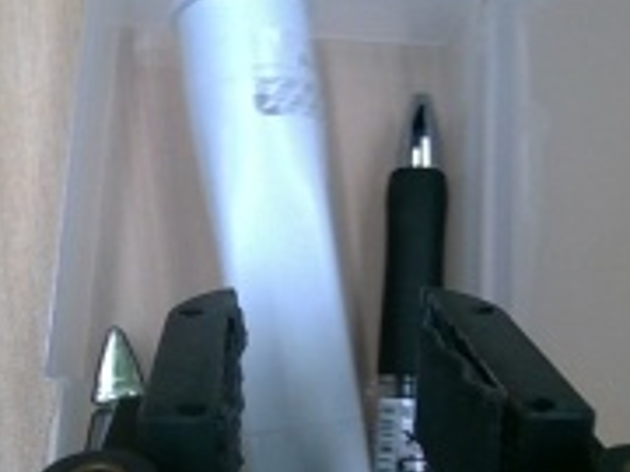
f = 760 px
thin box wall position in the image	[92, 141]
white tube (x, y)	[271, 194]
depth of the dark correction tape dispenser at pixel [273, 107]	No dark correction tape dispenser visible
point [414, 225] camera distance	143 millimetres
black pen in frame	True
